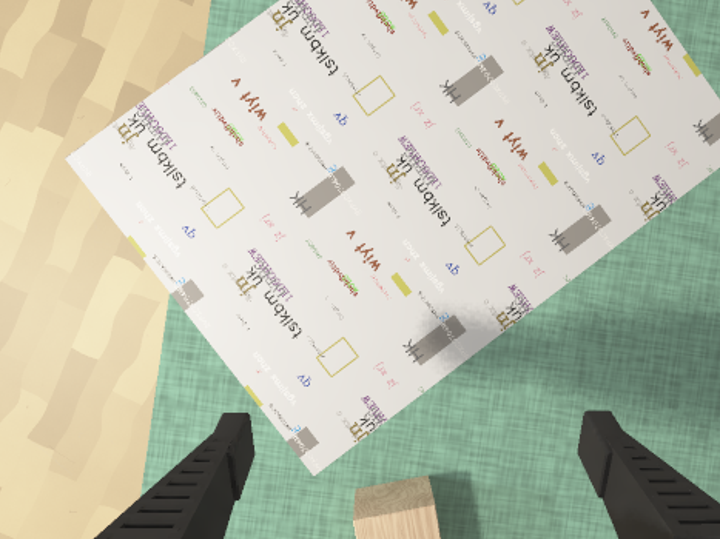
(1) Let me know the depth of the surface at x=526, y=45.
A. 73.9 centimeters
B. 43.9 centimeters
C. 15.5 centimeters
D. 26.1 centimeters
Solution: D
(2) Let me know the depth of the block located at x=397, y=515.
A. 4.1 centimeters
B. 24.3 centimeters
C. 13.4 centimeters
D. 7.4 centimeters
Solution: B
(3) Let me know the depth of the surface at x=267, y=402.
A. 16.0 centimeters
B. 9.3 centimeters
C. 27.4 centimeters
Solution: C
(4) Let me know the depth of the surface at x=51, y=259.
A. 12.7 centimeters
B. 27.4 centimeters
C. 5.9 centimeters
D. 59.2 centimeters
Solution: B
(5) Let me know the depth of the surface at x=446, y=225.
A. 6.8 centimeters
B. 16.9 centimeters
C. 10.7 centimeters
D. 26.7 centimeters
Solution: D
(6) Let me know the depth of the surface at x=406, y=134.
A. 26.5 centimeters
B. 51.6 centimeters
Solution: A
